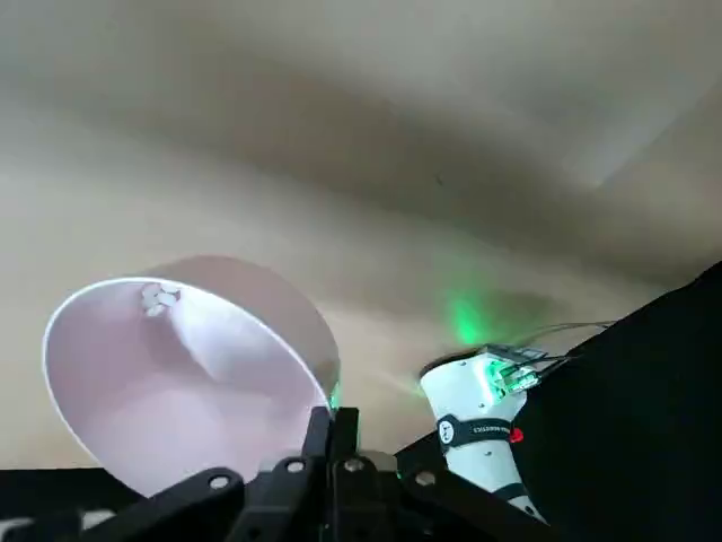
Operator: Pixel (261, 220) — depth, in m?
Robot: 0.457 m
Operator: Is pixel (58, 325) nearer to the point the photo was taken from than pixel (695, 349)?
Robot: yep
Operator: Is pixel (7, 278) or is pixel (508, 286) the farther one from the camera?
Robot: pixel (508, 286)
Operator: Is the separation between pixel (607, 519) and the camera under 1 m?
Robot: yep
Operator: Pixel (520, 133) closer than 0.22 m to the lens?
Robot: nope
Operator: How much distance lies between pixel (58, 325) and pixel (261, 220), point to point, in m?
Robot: 0.315 m
